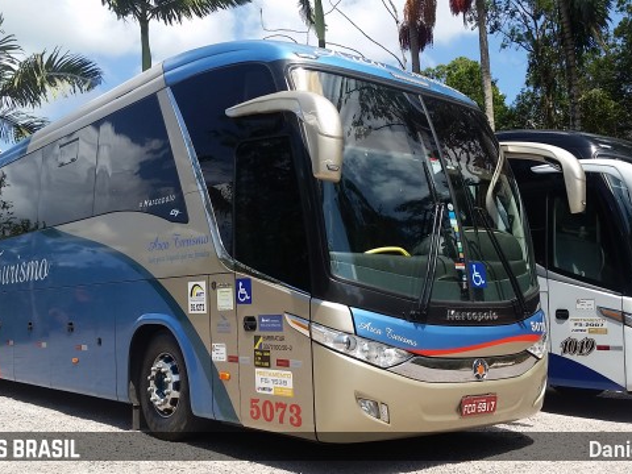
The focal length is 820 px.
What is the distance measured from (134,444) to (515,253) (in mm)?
3776

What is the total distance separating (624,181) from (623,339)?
5.71 feet

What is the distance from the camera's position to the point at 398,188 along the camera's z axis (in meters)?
6.28

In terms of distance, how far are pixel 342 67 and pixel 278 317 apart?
2.11 metres

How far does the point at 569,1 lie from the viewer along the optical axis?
73.6 feet

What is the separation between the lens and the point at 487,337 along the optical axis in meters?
6.32

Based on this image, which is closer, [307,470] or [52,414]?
[307,470]

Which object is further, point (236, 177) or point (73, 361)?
point (73, 361)

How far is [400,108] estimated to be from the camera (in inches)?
265

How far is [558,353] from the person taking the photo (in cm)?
937

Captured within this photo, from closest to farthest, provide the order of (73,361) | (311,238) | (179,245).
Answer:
(311,238) < (179,245) < (73,361)

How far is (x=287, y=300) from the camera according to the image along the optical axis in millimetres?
6032

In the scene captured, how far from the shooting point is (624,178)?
8.14 meters

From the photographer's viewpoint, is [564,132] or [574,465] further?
[564,132]

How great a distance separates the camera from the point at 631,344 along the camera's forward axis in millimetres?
8662

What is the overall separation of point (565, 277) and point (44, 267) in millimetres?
6241

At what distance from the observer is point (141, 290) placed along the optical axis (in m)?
7.87

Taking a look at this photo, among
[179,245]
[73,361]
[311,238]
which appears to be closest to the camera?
[311,238]

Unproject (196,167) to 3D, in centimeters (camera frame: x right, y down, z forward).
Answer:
(-103, -60, 704)

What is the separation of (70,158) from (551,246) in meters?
5.75

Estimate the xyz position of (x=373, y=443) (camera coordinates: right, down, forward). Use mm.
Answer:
(519, 1869, 7417)

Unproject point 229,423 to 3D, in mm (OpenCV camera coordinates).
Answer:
(-700, 1512, 6614)

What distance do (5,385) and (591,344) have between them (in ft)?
31.5
